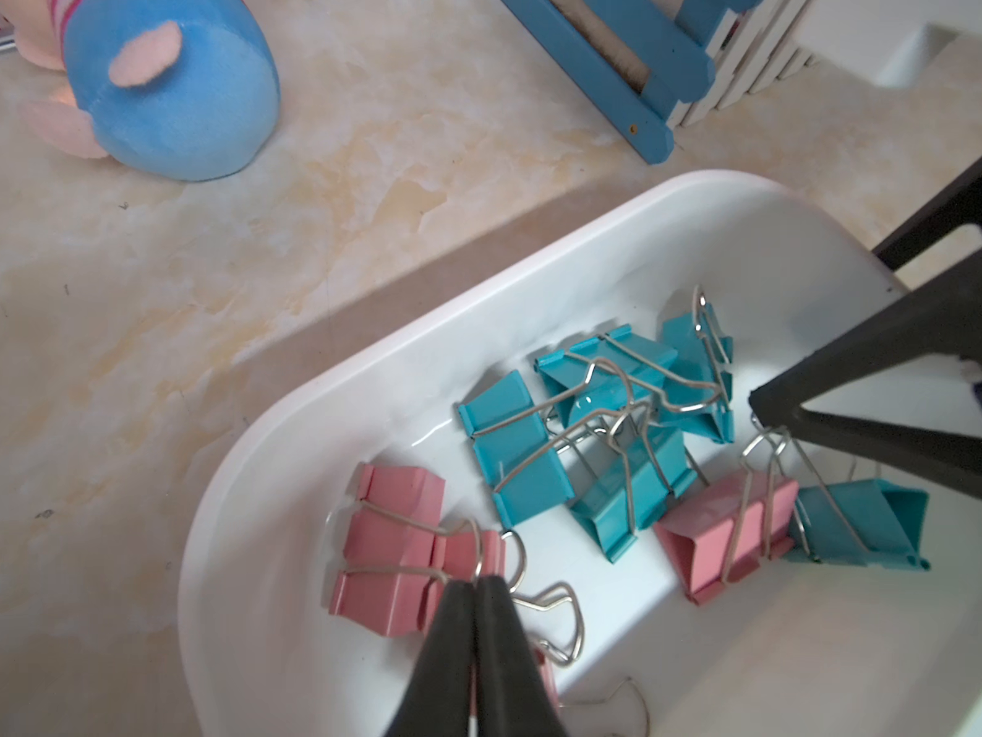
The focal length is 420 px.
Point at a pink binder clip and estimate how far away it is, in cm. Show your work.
Location: (725, 527)
Edge pixels: (678, 574), (789, 478)
Size in the image = sqrt((789 - 678)**2 + (574 - 478)**2) = 147 px
Physical size ~ 5.5 cm
Distance = focal length * physical size / size in the image = 420 * 5.5 / 147 = 15.7 cm
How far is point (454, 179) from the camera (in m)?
0.234
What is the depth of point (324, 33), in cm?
26.7
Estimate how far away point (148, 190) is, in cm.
21.3
